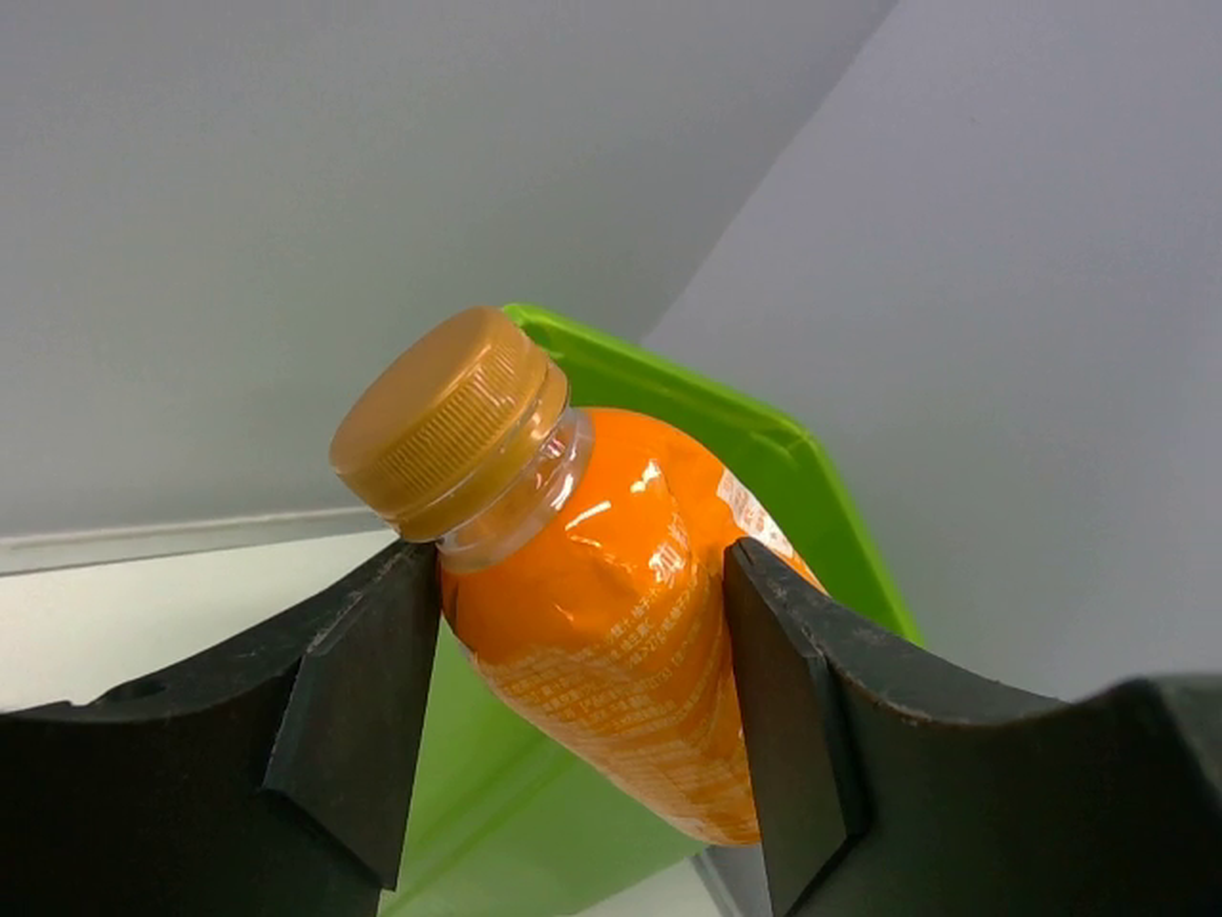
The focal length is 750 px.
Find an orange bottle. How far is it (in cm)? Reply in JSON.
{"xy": [583, 526], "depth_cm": 12.5}
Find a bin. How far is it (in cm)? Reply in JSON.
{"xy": [520, 831], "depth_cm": 43.5}
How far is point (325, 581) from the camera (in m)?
0.71
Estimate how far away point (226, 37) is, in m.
0.40
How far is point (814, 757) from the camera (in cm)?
8.8
